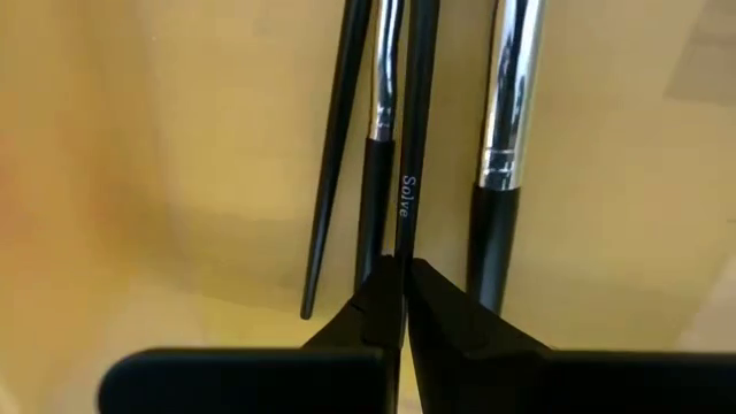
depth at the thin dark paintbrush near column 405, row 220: 0.100 m.
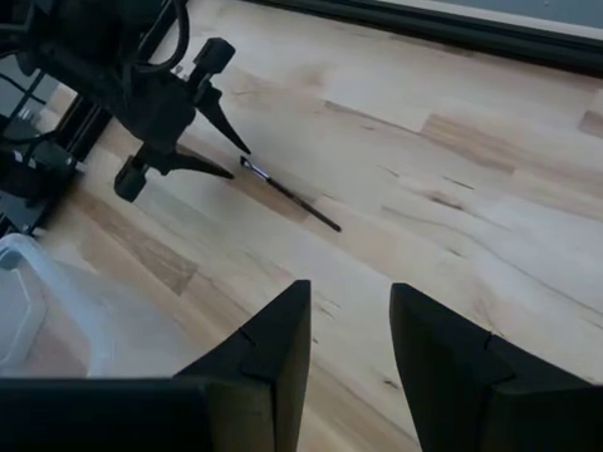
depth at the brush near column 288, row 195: 0.423 m.
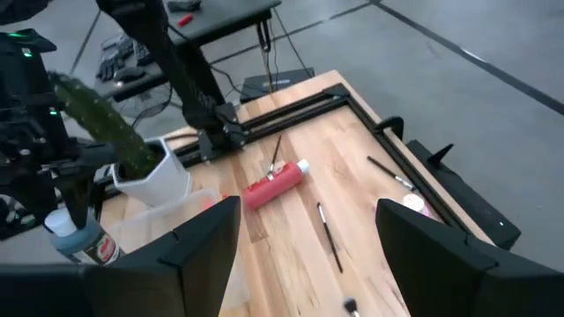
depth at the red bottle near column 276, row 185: 0.631 m.
